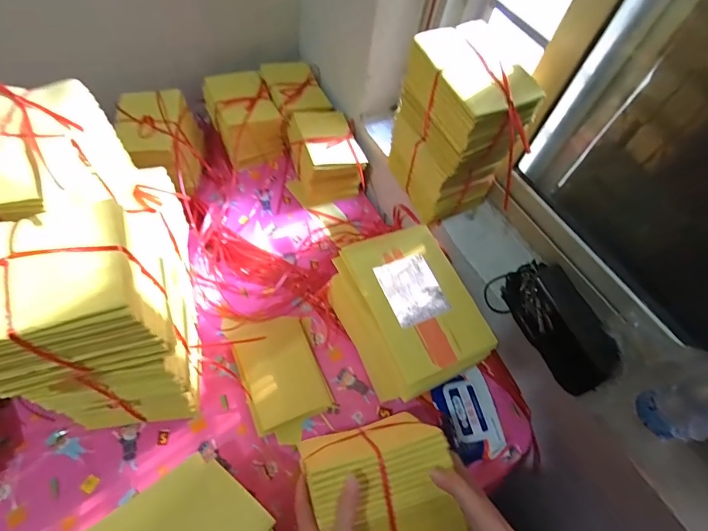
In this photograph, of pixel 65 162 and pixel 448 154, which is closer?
pixel 65 162

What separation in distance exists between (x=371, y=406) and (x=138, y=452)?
36.5cm

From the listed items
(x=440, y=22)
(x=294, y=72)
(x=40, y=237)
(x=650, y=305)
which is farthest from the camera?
(x=294, y=72)

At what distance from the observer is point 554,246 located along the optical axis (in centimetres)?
65.9

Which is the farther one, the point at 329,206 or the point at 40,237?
the point at 329,206

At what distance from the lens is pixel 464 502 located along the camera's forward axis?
42.4 cm

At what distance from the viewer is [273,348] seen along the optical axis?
68.3cm

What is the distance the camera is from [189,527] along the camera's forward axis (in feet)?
1.507

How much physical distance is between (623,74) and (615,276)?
0.944ft

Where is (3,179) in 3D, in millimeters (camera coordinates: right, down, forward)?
(-328, -80, 373)

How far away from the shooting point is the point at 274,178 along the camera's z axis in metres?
0.915

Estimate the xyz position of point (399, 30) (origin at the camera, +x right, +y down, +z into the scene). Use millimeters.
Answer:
(86, -439, 747)

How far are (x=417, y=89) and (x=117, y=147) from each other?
42.3cm

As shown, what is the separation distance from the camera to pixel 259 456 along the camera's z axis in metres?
0.622

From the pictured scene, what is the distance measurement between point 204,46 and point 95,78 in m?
0.218

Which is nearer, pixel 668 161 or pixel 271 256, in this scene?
pixel 271 256

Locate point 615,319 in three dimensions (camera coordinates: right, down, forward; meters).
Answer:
(0.393, 0.081, 0.601)

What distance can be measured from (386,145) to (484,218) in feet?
0.810

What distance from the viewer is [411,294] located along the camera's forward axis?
0.615 meters

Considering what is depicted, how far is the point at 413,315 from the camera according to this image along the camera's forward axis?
596 mm

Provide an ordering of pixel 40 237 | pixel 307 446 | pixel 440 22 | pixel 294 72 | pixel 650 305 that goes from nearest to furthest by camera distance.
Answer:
1. pixel 40 237
2. pixel 307 446
3. pixel 650 305
4. pixel 440 22
5. pixel 294 72

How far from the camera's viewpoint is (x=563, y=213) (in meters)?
0.664

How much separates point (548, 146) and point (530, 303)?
263 millimetres
